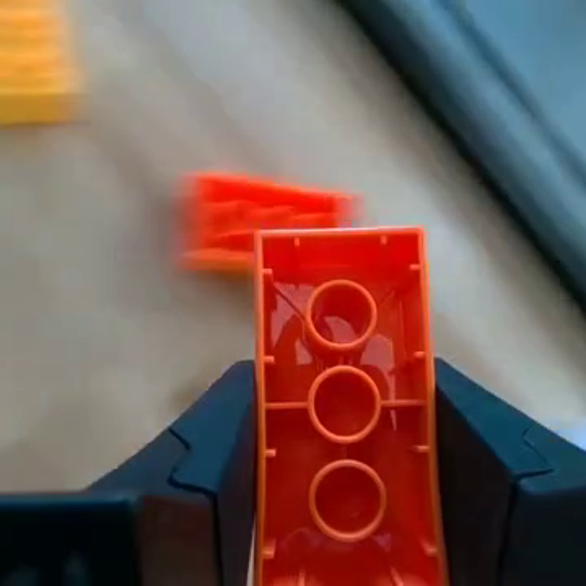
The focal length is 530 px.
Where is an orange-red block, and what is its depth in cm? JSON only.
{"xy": [342, 406], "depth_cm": 9.0}
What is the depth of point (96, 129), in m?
0.199
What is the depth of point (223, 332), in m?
0.200
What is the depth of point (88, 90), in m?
0.201
